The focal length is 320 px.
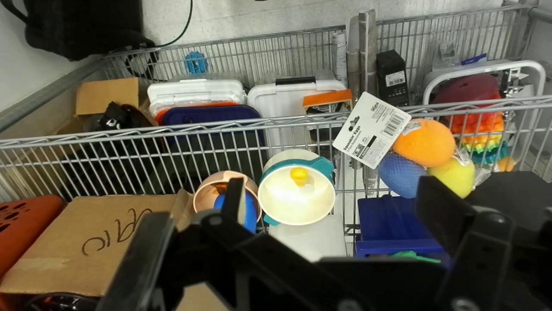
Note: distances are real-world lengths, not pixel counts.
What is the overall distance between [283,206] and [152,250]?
0.458 metres

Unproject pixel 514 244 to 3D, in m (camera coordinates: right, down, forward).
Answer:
(0.080, 0.030, 0.105)

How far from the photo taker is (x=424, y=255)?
17.51 inches

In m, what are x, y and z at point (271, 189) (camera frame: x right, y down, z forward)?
(-0.006, 0.058, 0.529)

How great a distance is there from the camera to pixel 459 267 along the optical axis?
8.3 centimetres

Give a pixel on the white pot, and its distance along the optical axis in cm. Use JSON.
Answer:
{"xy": [297, 209], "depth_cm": 54.9}

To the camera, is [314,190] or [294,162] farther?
[314,190]

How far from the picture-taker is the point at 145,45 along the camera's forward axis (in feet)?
3.575

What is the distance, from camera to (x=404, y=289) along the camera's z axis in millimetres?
85

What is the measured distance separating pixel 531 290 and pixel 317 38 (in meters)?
1.007

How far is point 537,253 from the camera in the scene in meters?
0.110

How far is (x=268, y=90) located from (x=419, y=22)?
1.712 ft

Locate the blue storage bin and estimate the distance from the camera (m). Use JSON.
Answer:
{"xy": [384, 220], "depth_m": 0.504}

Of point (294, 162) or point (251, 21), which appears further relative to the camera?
point (251, 21)

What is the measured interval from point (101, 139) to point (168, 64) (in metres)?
0.683

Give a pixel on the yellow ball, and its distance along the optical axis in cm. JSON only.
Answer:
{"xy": [298, 174], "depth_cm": 47.9}

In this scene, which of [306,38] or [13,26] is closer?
[13,26]

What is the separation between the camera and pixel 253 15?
42.40 inches

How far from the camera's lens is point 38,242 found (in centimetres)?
52.7

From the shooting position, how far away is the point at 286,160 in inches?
19.41
